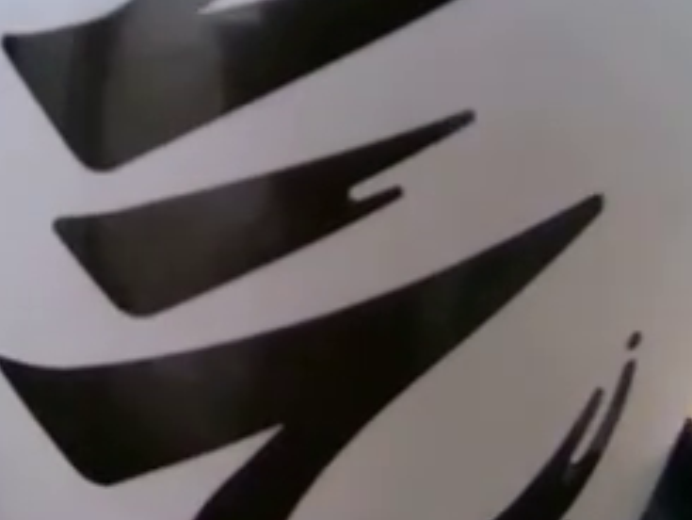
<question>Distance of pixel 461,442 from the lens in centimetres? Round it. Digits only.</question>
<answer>7</answer>
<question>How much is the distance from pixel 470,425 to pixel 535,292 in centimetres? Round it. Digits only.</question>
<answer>1</answer>
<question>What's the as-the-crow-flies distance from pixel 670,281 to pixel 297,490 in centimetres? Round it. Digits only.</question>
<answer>3</answer>
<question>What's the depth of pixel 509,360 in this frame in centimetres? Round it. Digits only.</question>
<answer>6</answer>
